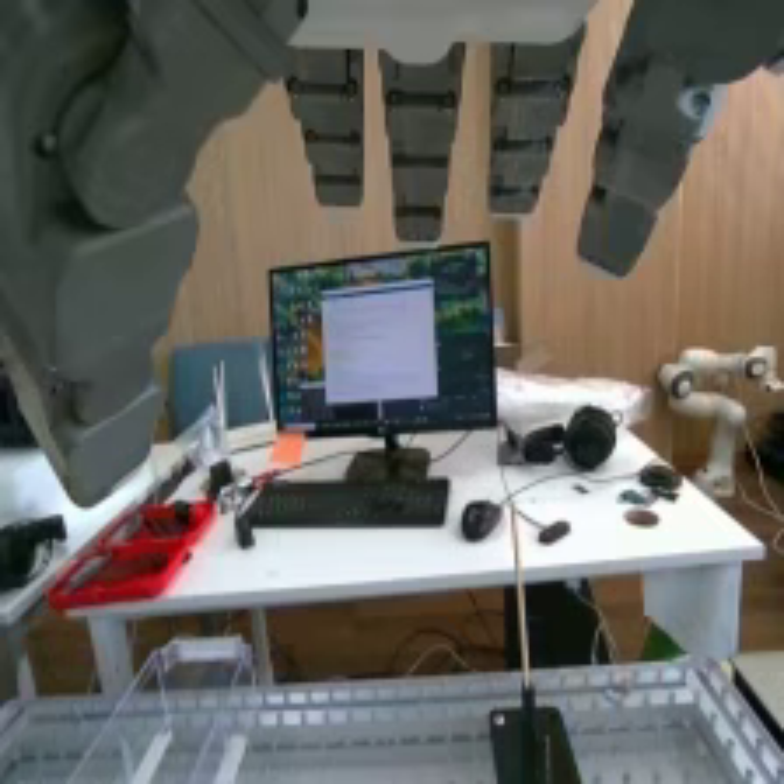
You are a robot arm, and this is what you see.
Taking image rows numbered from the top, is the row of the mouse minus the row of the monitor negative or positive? positive
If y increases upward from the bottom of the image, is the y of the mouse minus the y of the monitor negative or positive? negative
